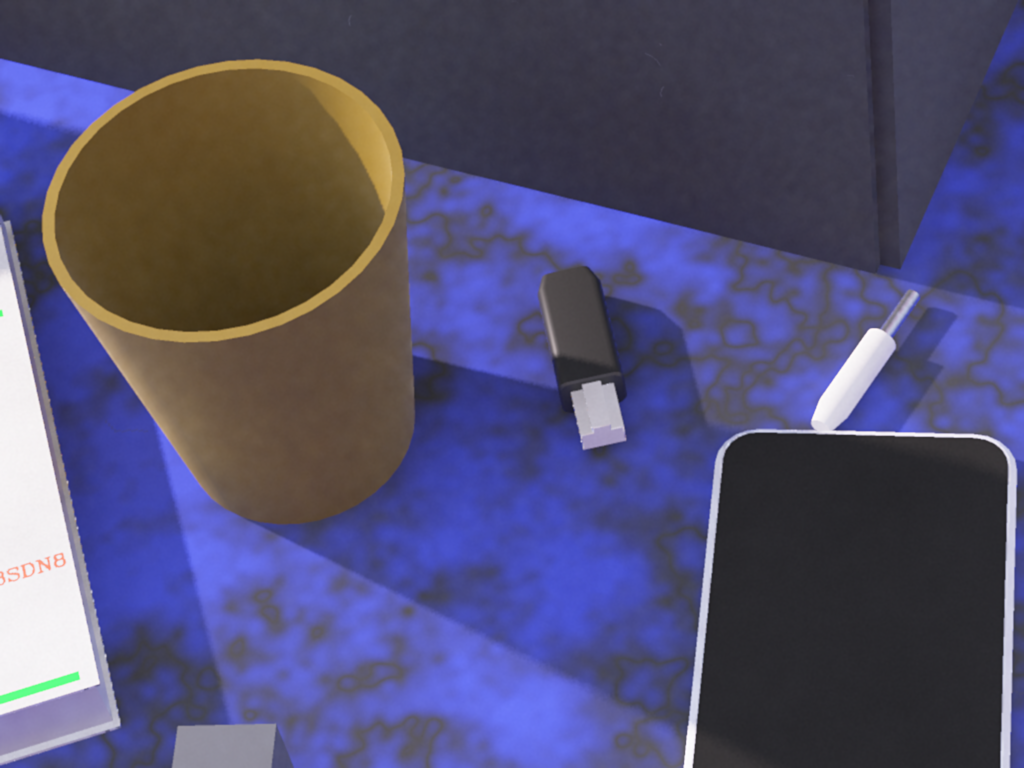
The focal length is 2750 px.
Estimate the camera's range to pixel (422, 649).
Estimated at 27.8 in.
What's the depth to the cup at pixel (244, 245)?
The camera is 29.2 in from the cup at pixel (244, 245).
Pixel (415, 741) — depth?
27.1 in from the camera.
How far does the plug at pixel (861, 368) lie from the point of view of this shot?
I'd say 28.7 in.
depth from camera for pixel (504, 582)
28.1 in from the camera.
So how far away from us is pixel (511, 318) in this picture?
Looks like 30.1 in.
